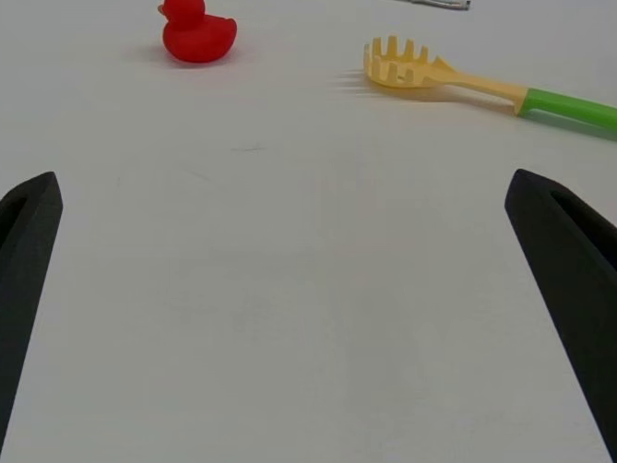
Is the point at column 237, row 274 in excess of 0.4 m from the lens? nope
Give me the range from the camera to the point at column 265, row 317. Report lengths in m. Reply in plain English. Depth: 0.239 m.
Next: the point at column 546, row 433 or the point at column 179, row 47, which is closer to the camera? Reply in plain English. Going with the point at column 546, row 433.
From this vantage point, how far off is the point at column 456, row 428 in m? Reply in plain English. That's 0.210 m.
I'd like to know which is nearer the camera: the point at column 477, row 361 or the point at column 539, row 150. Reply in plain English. The point at column 477, row 361 is closer to the camera.
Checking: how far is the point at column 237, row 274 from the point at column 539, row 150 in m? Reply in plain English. I get 0.186 m.
